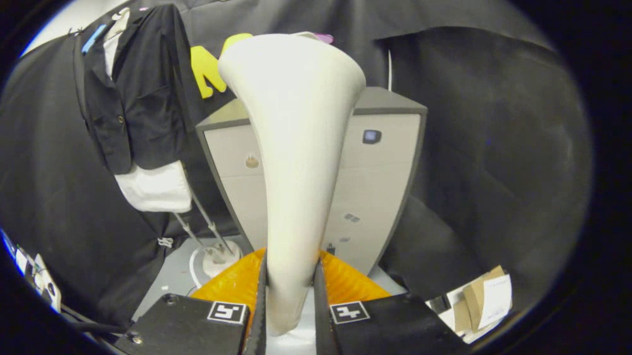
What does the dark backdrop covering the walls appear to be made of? Black fabric or sheeting
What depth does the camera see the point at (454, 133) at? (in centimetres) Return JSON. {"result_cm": 53.2}
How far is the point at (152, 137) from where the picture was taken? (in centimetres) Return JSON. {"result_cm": 41.1}
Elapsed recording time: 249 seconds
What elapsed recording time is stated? The stated elapsed recording time is 249 seconds.
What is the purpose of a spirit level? A spirit level is used to check whether a surface is perfectly horizontal or vertical.
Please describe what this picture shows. A gripper with two marked black fingers holds a tall white object with a flared top in front of a grey cabinet, with a dark jacket hanging on the left against a black backdrop.
